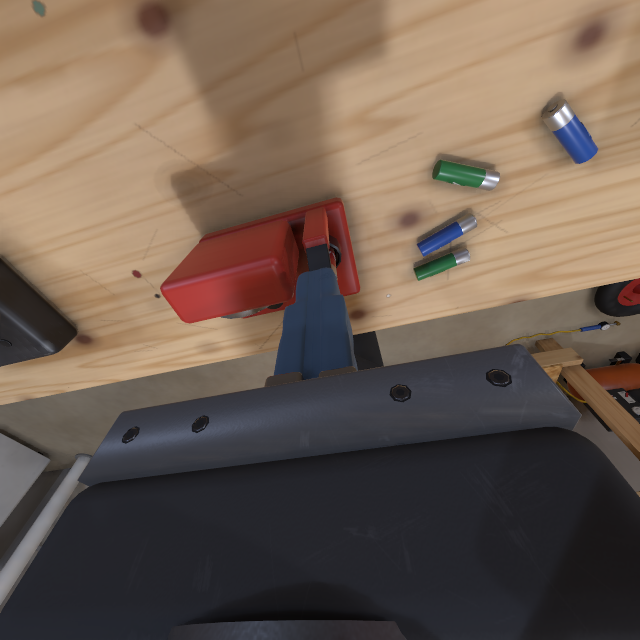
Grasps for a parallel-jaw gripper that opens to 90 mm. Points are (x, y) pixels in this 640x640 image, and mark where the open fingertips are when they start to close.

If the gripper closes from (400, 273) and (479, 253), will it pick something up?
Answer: Yes

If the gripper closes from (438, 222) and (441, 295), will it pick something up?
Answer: No

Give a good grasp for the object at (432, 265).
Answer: [[406, 288], [478, 232]]

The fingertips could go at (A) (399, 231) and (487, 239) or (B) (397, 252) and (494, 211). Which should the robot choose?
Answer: B

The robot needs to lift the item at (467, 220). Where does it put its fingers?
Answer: [[400, 251], [490, 212]]

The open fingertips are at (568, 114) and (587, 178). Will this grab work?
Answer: No

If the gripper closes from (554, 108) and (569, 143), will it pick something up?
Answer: No

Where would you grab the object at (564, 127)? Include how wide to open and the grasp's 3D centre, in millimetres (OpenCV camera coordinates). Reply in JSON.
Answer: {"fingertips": [[541, 156], [593, 105]], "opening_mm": 37, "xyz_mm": [181, -138, 199]}

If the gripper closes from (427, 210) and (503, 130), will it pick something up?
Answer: Yes

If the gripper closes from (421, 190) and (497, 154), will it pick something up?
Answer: No

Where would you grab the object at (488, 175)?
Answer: [[453, 198], [475, 147]]

